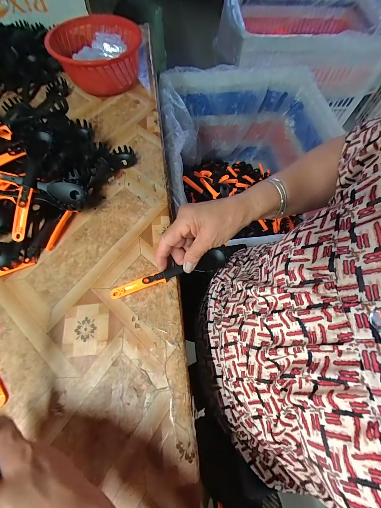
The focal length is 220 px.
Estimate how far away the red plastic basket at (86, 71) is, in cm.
46.4
